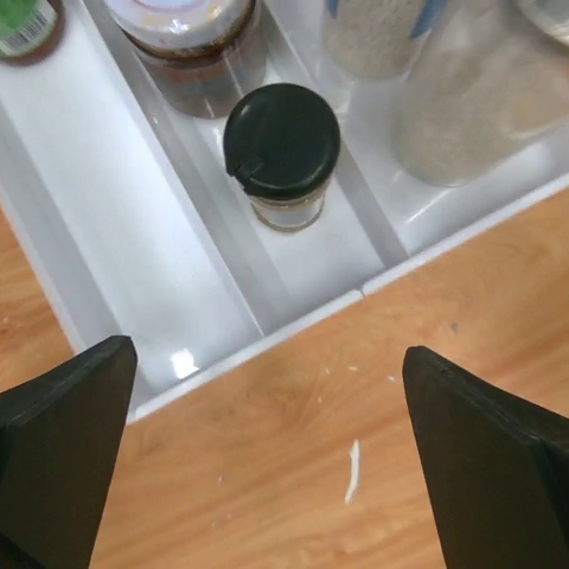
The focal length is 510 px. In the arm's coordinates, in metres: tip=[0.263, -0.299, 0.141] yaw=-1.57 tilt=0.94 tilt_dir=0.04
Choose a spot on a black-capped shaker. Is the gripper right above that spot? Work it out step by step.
Black-capped shaker: pixel (282, 142)
Spot straight below the gripper: (279, 341)
Gap right in the image ≈ 0.003 m
Gap up in the image ≈ 0.070 m
Image right, in the arm's axes = (cos(yaw), sin(yaw)) = (cos(-1.57), sin(-1.57)) = (0.001, -1.000)
Image up, in the arm's axes = (-sin(yaw), cos(yaw)) = (1.000, 0.001)
Move = gap right × image right + gap up × image up = 0.003 × (0.001, -1.000) + 0.070 × (1.000, 0.001) = (0.070, -0.003) m
Goal = tip + move = (0.263, -0.299) + (0.070, -0.003) = (0.333, -0.302) m
Distance to move = √(0.070² + (-0.003)²) = 0.070 m
Lined up (within 0.02 m)? 0.070 ≥ 0.02, so no
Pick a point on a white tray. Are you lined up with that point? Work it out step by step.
White tray: pixel (113, 273)
Spot straight below the gripper: (279, 341)
Gap right in the image ≈ -0.094 m
Gap up in the image ≈ 0.034 m
Image right, in the arm's axes = (cos(yaw), sin(yaw)) = (cos(-1.57), sin(-1.57)) = (0.001, -1.000)
Image up, in the arm's axes = (-sin(yaw), cos(yaw)) = (1.000, 0.001)
Move = gap right × image right + gap up × image up = -0.094 × (0.001, -1.000) + 0.034 × (1.000, 0.001) = (0.034, 0.094) m
Goal = tip + move = (0.263, -0.299) + (0.034, 0.094) = (0.297, -0.205) m
Distance to move = √(0.034² + 0.094²) = 0.100 m
Lined up (within 0.02 m)? 0.100 ≥ 0.02, so no
